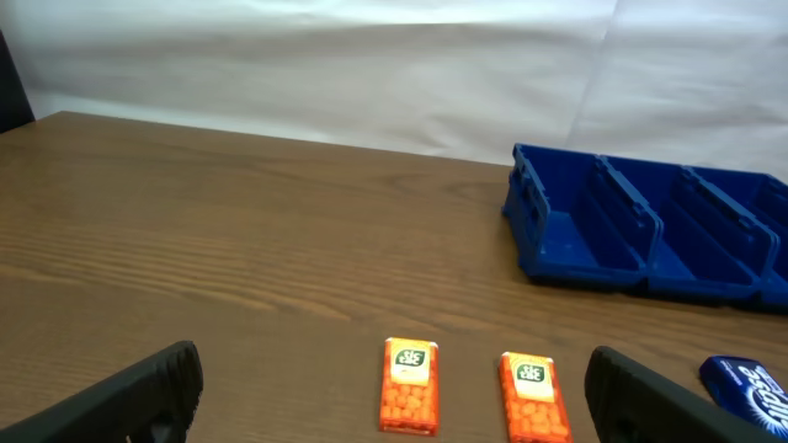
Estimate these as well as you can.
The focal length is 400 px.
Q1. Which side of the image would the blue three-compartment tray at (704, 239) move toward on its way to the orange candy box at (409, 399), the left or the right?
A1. left

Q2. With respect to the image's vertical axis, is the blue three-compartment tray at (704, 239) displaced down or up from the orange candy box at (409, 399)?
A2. up

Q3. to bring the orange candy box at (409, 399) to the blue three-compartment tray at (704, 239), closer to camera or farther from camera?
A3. farther

